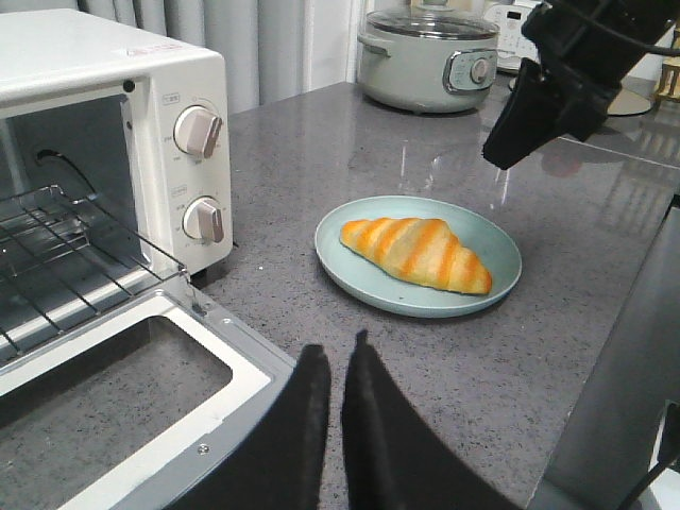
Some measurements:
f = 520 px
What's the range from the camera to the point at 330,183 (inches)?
26.3 inches.
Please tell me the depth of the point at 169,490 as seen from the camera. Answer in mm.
283 millimeters.
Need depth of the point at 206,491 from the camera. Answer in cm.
6.2 centimeters.
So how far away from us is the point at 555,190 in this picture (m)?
0.689 meters.
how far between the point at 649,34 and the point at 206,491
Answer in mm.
340 millimeters.
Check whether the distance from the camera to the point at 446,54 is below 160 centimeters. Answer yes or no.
Yes.
